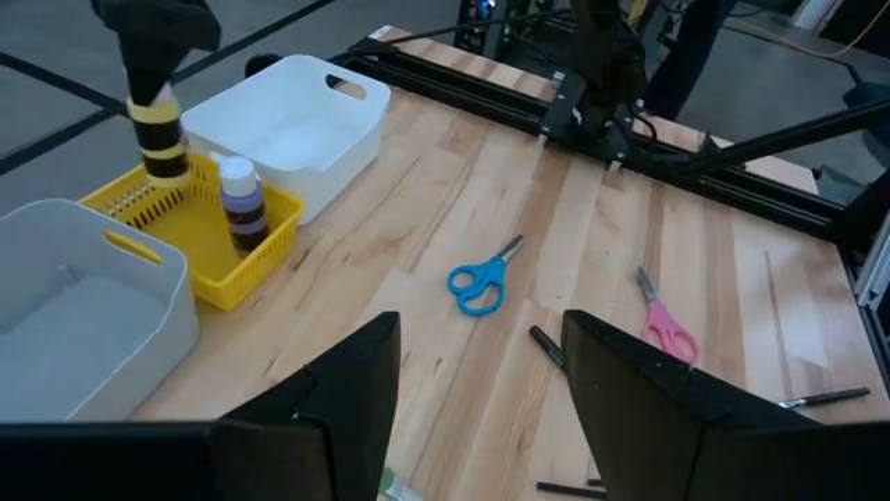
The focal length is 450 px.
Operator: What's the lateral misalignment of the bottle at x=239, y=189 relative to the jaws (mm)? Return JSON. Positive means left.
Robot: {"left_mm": 177}
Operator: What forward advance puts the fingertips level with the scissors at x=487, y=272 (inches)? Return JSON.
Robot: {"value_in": 12.8}
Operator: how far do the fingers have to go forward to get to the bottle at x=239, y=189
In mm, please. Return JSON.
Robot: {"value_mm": 258}
